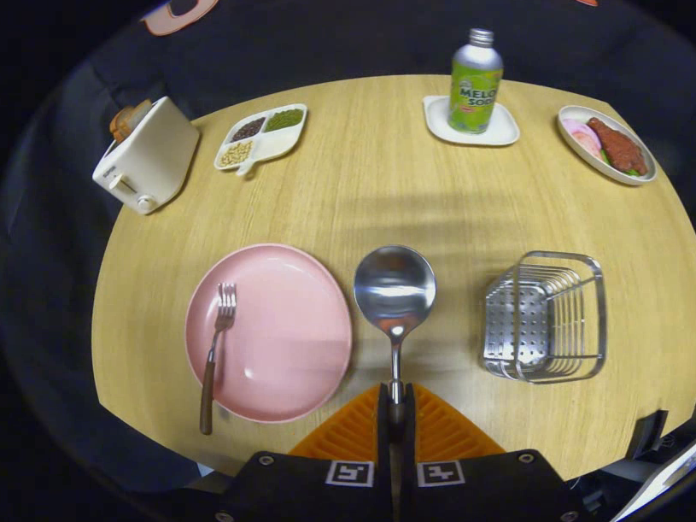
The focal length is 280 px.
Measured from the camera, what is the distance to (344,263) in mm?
310

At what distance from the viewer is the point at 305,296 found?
29.6 centimetres

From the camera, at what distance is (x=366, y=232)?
0.32m

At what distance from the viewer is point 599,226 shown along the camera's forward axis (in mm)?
252

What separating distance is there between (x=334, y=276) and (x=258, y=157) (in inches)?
10.36

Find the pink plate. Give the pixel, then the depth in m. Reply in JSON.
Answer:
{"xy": [280, 345], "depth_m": 0.284}

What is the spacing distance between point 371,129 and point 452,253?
0.876ft

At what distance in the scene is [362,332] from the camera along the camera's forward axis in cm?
27.5

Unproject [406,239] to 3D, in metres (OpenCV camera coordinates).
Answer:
(0.065, -0.028, 0.305)

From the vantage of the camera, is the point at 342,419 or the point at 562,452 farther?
the point at 562,452

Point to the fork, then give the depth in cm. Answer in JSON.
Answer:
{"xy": [208, 394], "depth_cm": 24.0}

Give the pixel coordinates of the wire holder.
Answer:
(546, 317)

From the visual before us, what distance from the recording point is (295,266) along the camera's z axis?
308mm

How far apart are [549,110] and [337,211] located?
0.46m

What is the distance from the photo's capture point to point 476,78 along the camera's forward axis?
0.24 m

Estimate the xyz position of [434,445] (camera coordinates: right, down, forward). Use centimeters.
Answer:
(2.8, 7.6, 7.6)

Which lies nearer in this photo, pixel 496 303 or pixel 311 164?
pixel 496 303

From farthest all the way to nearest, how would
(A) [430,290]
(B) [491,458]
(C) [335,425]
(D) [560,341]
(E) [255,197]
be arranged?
(E) [255,197]
(D) [560,341]
(A) [430,290]
(C) [335,425]
(B) [491,458]

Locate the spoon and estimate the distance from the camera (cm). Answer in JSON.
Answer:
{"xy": [394, 289], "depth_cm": 14.6}

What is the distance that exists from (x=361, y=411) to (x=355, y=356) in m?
0.16

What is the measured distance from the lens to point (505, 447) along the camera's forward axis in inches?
7.34
